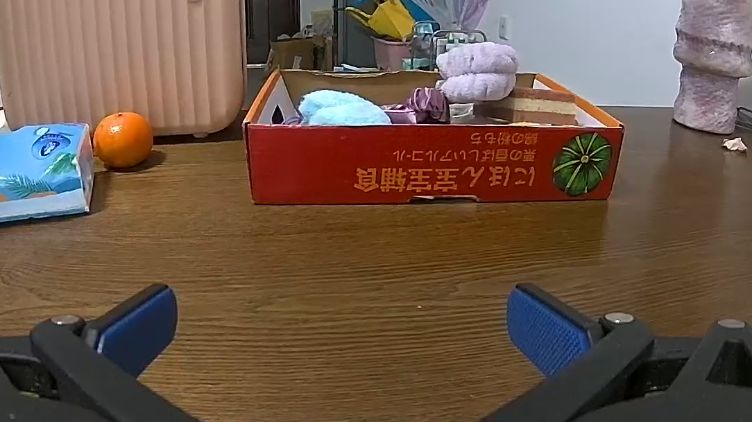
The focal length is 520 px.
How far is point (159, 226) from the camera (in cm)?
39.0
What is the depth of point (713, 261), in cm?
32.6
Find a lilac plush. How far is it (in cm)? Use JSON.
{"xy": [477, 64], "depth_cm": 43.8}
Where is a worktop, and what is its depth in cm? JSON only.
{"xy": [346, 250], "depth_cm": 36.3}
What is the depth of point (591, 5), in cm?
130.8
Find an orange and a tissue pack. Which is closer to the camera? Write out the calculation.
Orange: at (123, 141), depth: about 48.3 cm
Tissue pack: at (18, 175), depth: about 36.8 cm
Comparison: 36.8 < 48.3
Answer: tissue pack
